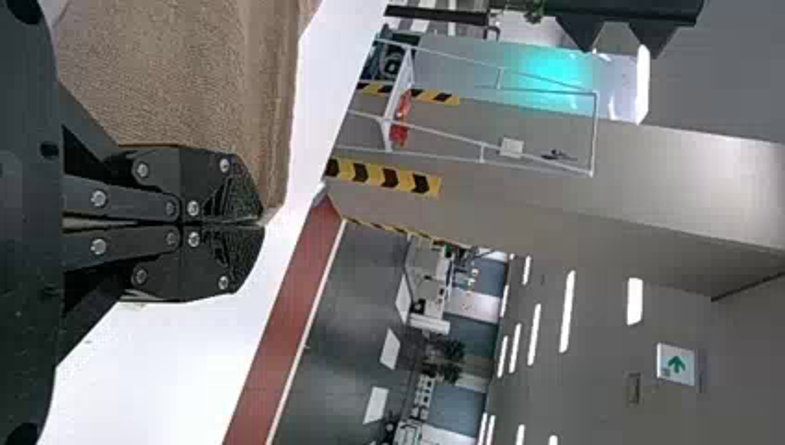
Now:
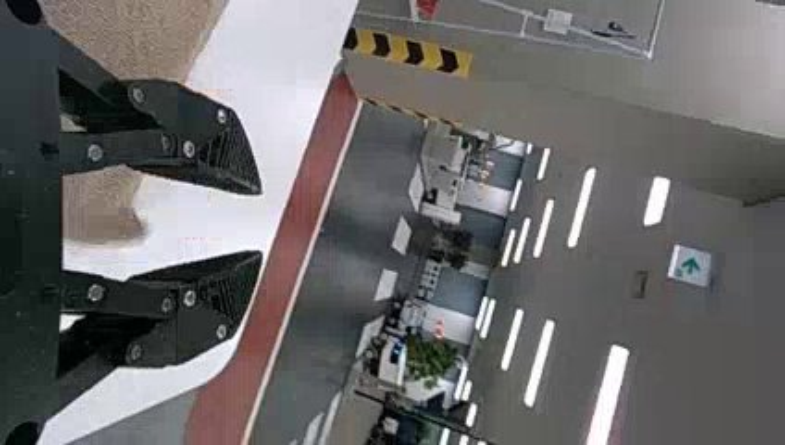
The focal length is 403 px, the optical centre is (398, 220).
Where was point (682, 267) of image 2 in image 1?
[668, 367]
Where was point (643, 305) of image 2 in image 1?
[640, 411]
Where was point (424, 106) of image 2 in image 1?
[403, 223]
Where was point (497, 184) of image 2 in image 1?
[484, 291]
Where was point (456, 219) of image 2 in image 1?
[445, 329]
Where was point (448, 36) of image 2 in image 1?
[419, 163]
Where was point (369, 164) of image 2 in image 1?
[353, 278]
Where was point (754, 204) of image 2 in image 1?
[719, 298]
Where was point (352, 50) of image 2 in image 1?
[334, 178]
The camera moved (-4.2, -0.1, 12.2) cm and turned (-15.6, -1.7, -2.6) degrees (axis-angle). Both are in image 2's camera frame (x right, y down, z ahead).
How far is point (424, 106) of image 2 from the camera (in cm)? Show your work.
Match in image 1: (403, 223)
Lens distortion: small
With the camera's turn undone = (403, 223) rotated by (15.6, 1.7, 2.6) degrees = (418, 111)
Shift in x = 418 - 424 = -6 px, too small to triangulate
Depth: about 267.9 cm
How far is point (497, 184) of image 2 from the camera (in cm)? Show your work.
Match in image 1: (484, 291)
Lens distortion: small
With the camera's turn undone = (484, 291) rotated by (15.6, 1.7, 2.6) degrees = (495, 185)
Shift in x = 495 - 497 = -2 px, too small to triangulate
Depth: about 1400.7 cm
